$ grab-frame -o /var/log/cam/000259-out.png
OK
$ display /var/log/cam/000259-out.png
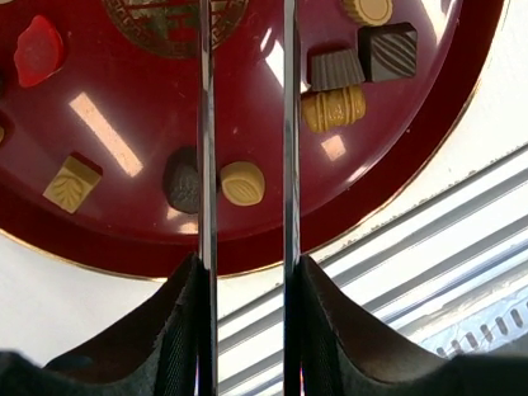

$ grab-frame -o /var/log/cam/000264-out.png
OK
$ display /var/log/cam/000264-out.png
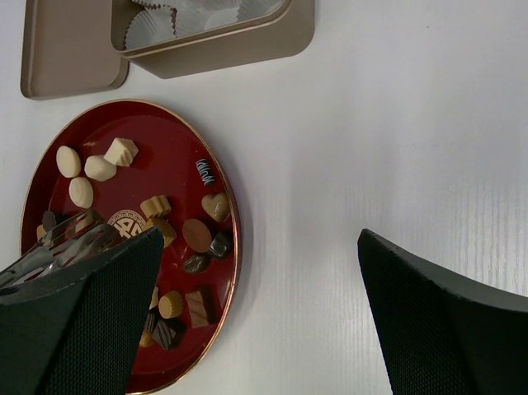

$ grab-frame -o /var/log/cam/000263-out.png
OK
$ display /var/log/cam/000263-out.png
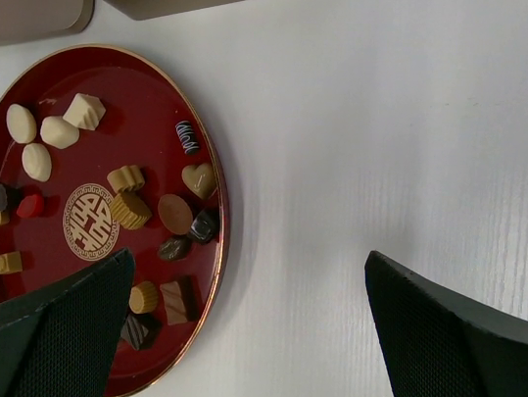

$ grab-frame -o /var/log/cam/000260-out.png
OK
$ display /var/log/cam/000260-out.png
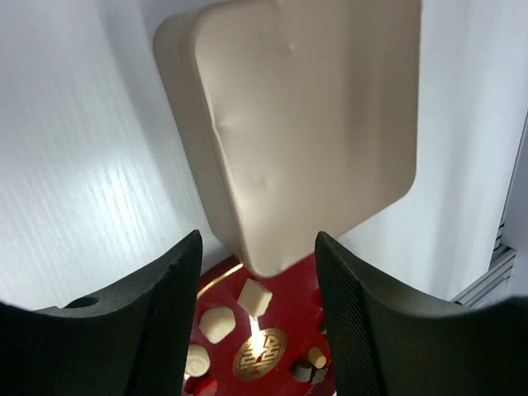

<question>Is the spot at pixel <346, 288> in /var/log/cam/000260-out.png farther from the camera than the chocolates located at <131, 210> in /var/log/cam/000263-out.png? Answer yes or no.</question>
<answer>No.</answer>
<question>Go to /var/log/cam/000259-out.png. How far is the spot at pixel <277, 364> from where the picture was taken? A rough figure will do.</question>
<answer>34 centimetres.</answer>
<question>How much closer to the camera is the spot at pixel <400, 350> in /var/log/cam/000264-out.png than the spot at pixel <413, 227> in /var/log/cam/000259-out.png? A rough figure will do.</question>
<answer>20 centimetres.</answer>
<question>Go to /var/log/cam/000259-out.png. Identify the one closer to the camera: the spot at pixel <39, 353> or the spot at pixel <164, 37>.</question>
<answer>The spot at pixel <164, 37>.</answer>
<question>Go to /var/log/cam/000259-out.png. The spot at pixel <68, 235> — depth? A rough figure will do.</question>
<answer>27 centimetres.</answer>
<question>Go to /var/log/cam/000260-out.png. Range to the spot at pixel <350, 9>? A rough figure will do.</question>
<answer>21 centimetres.</answer>
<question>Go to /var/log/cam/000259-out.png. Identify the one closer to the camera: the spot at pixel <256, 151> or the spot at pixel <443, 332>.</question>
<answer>The spot at pixel <256, 151>.</answer>
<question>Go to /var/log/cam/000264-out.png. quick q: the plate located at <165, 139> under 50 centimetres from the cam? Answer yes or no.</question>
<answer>Yes.</answer>
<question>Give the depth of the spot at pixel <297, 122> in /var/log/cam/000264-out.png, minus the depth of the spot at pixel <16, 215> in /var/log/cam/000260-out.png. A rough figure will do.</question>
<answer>8 centimetres.</answer>
